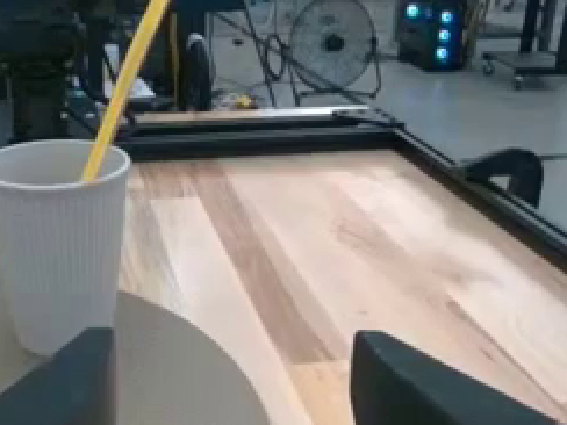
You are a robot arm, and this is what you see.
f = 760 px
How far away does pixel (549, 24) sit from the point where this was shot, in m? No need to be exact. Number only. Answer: 4.96
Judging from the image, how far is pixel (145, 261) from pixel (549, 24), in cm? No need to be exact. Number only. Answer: 488
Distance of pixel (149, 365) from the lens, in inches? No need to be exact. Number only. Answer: 16
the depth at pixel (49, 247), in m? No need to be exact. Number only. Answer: 0.38
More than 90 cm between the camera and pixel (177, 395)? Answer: no
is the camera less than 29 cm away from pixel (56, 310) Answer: no
